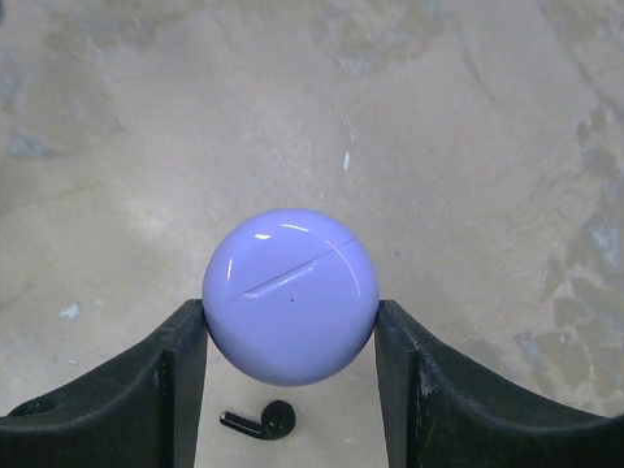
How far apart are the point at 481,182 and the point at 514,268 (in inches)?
1.84

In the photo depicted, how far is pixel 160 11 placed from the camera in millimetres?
279

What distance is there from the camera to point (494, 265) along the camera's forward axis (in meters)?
0.25

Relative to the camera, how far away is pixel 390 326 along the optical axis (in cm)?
12.5

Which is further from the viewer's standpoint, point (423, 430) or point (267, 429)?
point (267, 429)

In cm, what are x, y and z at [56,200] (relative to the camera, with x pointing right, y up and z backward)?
(-12.4, 1.6, -24.4)

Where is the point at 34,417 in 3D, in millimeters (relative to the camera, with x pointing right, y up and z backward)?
(-35, -23, -62)

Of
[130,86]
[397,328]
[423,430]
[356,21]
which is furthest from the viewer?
[356,21]

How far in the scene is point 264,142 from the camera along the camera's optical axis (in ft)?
0.86

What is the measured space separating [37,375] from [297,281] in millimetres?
157

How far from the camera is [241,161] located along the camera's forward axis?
10.16 inches

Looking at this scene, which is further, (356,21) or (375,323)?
(356,21)

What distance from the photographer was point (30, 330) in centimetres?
22.6

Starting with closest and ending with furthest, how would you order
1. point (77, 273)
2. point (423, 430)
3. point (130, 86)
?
1. point (423, 430)
2. point (77, 273)
3. point (130, 86)

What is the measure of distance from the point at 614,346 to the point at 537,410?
0.703 ft

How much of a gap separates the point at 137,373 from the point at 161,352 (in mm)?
11

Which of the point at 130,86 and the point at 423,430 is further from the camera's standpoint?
the point at 130,86

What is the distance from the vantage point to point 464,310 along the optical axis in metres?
0.25

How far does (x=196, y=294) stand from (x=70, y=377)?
0.219 feet

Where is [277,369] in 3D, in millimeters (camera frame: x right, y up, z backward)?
(-9, -36, -132)

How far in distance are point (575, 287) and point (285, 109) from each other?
172 mm

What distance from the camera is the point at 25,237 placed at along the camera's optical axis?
0.24 m

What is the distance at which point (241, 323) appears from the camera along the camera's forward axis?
13.1 centimetres
